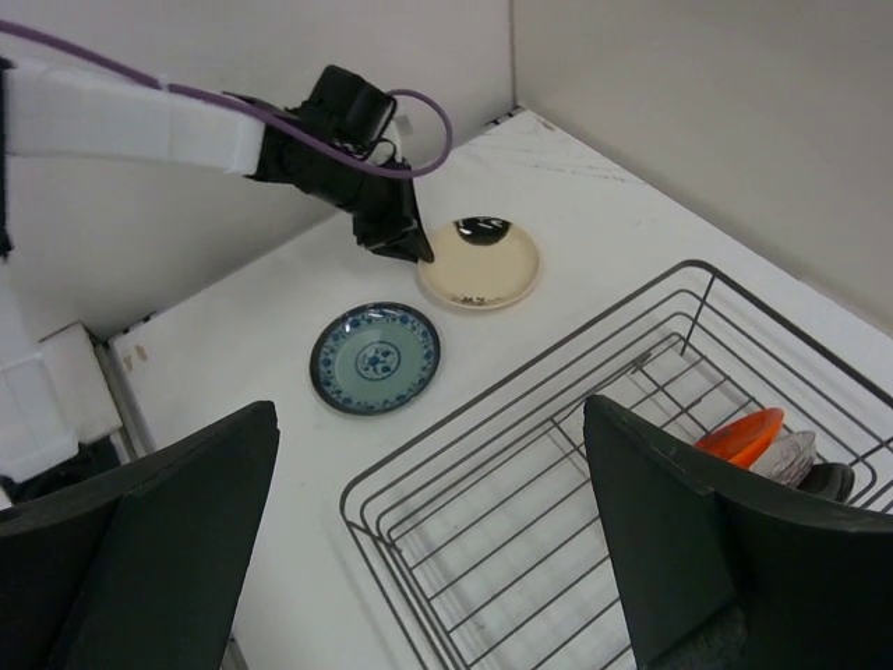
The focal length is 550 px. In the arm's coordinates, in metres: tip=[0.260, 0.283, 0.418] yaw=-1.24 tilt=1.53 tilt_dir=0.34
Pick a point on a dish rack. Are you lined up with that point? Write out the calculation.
Dish rack: pixel (476, 529)
Going straight down, the gripper lands at: (491, 648)
Gap right in the picture ≈ -0.009 m
Gap up in the picture ≈ 0.099 m
Picture right, in the arm's axes = (cos(yaw), sin(yaw)) = (cos(-1.24), sin(-1.24)) = (0.325, -0.946)
Picture up, in the arm's axes = (-sin(yaw), cos(yaw)) = (0.946, 0.325)
Move = gap right * picture right + gap up * picture up = -0.009 * (0.325, -0.946) + 0.099 * (0.946, 0.325) = (0.091, 0.041) m
New position = tip + move = (0.260, 0.283) + (0.091, 0.041) = (0.351, 0.324) m
Length of the move = sqrt(0.091^2 + 0.041^2) = 0.100 m
Lined up (within 0.02 m)? 0.100 >= 0.02, so no
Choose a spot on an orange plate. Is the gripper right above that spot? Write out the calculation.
Orange plate: pixel (740, 443)
Going straight down, the gripper lands at: (491, 648)
Gap right in the picture ≈ 0.202 m
Gap up in the picture ≈ 0.119 m
Picture right, in the arm's axes = (cos(yaw), sin(yaw)) = (cos(-1.24), sin(-1.24)) = (0.325, -0.946)
Picture up, in the arm's axes = (-sin(yaw), cos(yaw)) = (0.946, 0.325)
Move = gap right * picture right + gap up * picture up = 0.202 * (0.325, -0.946) + 0.119 * (0.946, 0.325) = (0.178, -0.152) m
New position = tip + move = (0.260, 0.283) + (0.178, -0.152) = (0.438, 0.131) m
Length of the move = sqrt(0.178^2 + (-0.152)^2) = 0.234 m
Lined up (within 0.02 m)? 0.234 >= 0.02, so no
